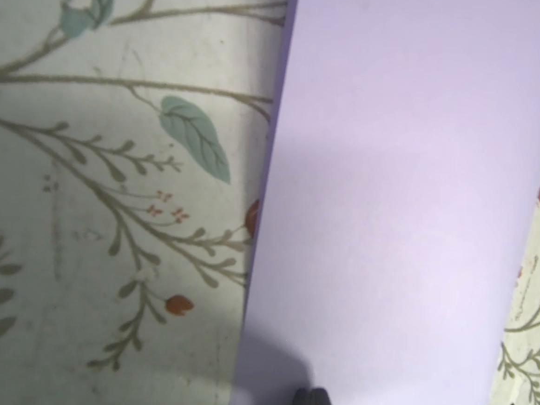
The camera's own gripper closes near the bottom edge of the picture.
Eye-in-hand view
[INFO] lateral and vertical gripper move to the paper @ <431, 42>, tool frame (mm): right by 36, up by 92
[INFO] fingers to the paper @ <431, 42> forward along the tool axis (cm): 4.1
